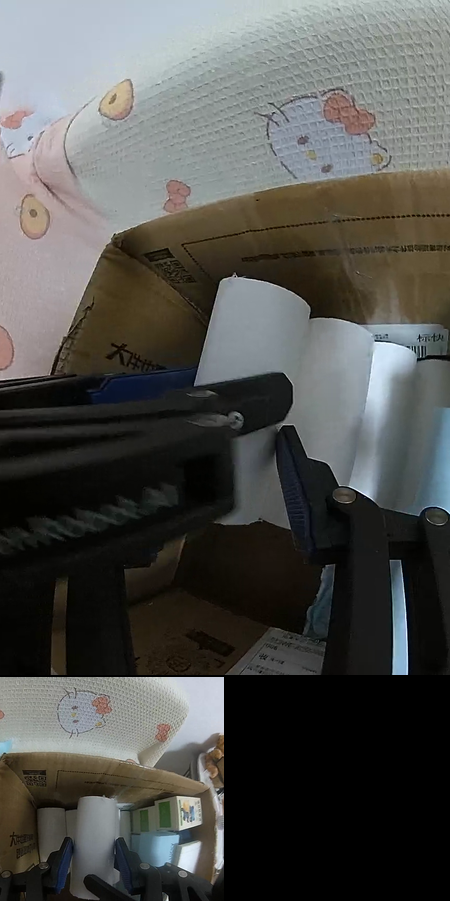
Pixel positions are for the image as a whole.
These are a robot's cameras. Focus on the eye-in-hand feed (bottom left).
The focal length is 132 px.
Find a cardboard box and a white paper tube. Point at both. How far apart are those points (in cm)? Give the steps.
Cardboard box: pixel (13, 819), depth ~ 9.7 cm
White paper tube: pixel (96, 842), depth ~ 10.7 cm
Difference in the image plane ~ 7.5 cm
Depth difference = 10.7 - 9.7 = 1.0 cm
Total distance = sqrt(difference in the image plane**2 + depth difference**2) = sqrt(7.5**2 + 1.0**2) = 7.6 cm
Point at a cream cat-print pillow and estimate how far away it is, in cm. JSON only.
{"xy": [64, 708], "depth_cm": 19.8}
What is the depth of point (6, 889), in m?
0.049
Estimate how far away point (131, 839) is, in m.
0.240
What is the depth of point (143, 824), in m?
0.225
